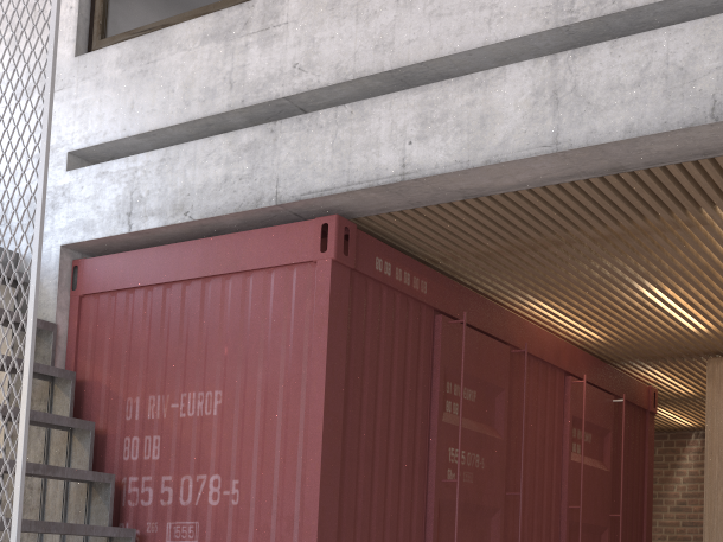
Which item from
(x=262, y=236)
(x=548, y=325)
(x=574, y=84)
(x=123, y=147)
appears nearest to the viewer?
(x=574, y=84)

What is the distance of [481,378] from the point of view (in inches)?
252

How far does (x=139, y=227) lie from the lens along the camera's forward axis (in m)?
5.98

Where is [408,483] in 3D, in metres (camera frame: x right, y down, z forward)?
(0.25, 1.15, 5.64)

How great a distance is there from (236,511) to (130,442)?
871mm

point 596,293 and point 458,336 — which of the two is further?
point 596,293

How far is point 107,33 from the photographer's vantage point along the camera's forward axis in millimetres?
6688

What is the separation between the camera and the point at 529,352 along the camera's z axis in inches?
277

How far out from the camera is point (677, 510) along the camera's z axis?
11546 millimetres

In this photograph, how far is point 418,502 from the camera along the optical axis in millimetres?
5713

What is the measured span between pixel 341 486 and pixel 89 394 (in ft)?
5.77

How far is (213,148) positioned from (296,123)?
551 millimetres

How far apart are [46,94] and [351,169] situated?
1.39 meters

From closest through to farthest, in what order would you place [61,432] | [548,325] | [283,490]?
[283,490]
[61,432]
[548,325]

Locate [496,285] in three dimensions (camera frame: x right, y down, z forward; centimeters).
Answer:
(84, 9, 657)

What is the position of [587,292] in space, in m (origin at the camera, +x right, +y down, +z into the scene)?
(1.42, 0.13, 6.57)

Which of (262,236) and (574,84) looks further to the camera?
(262,236)

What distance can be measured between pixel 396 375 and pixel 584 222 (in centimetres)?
128

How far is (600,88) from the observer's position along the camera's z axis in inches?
179

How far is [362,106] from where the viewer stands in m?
5.27

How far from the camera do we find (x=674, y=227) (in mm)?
5353

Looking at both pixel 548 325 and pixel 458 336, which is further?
pixel 548 325

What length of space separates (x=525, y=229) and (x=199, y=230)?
1770 millimetres
